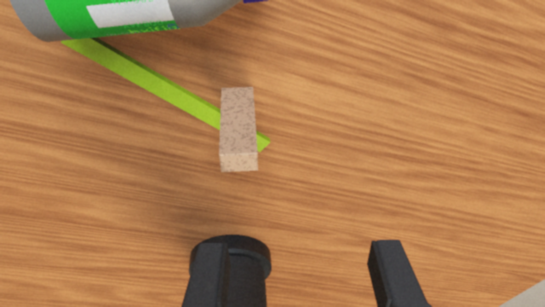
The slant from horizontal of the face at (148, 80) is 0°.
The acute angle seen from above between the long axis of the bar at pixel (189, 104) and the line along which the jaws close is 42°.
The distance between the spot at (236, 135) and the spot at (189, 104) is 5.9 centimetres.
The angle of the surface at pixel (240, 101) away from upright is 0°.
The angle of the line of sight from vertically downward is 44°.
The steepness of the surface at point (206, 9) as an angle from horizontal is 37°.
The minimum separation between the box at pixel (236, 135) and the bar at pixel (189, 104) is 0.5 centimetres.
